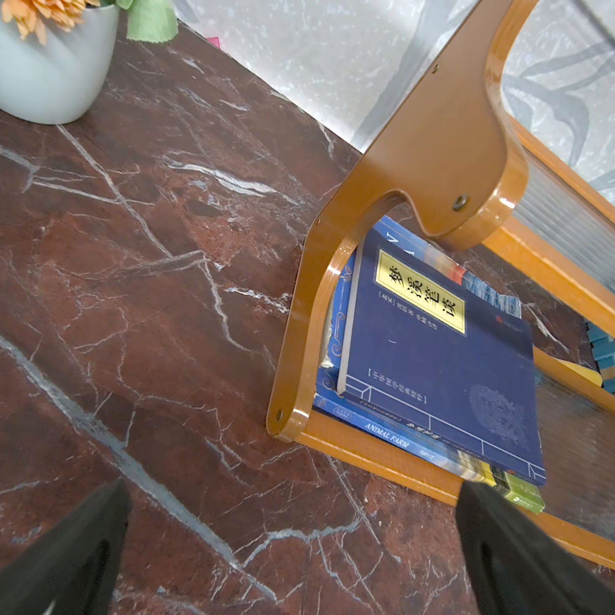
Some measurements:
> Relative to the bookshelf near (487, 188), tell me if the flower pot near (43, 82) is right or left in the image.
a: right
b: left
b
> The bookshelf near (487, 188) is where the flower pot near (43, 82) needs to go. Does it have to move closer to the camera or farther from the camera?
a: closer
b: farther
a
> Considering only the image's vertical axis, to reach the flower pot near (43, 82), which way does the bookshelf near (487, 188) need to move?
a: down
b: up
b
